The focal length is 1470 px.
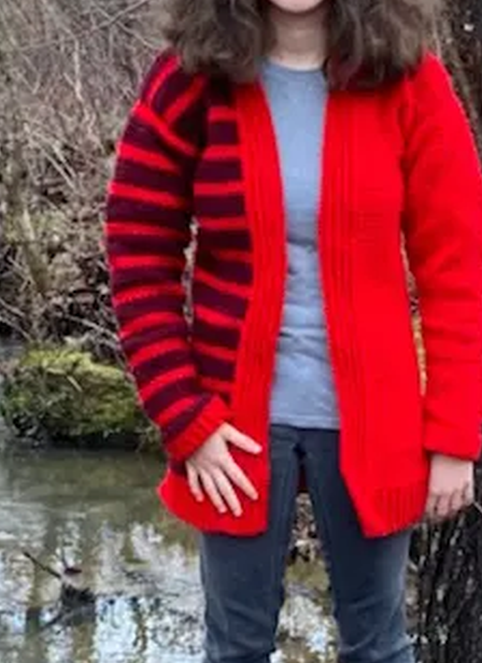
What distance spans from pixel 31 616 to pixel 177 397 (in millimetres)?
4294

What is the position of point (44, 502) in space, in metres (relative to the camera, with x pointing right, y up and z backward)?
(-1.13, -0.98, -8.38)

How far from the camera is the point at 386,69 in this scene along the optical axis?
8.66ft

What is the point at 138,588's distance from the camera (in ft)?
23.2

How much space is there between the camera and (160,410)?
2.67 metres

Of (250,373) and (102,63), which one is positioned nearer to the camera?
(250,373)

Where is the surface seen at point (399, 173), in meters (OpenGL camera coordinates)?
(0.28, 0.28, -2.68)

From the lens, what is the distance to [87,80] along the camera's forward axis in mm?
11349

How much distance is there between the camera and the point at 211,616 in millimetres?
2817

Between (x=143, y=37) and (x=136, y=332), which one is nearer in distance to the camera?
(x=136, y=332)

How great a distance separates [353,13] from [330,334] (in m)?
0.57

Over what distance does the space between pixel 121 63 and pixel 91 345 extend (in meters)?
2.65

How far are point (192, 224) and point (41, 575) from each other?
461 cm

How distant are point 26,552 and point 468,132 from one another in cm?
514

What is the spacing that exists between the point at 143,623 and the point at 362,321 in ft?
14.0

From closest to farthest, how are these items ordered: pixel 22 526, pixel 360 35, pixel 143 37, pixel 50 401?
pixel 360 35, pixel 22 526, pixel 50 401, pixel 143 37

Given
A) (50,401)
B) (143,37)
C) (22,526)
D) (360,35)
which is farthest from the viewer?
(143,37)

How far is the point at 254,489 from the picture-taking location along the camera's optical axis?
267cm

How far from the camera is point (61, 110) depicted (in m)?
11.1

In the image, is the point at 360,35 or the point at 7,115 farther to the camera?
the point at 7,115

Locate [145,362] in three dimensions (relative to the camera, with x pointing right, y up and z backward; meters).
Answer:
(-0.17, -0.06, -2.68)

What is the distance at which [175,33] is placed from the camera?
268cm

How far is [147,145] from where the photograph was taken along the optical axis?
8.83 ft
